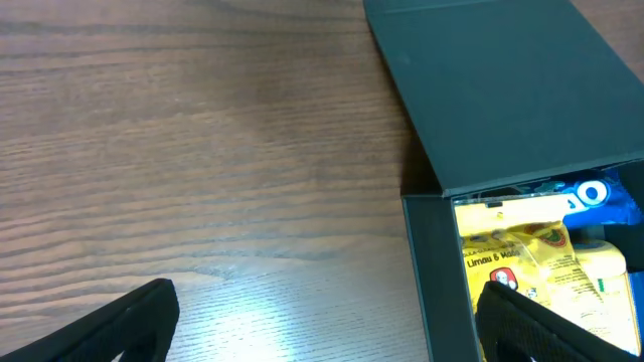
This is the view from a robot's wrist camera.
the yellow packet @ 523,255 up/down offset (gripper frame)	3 in down.
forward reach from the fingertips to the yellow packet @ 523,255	4 in.
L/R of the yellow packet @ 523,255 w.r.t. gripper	Right.
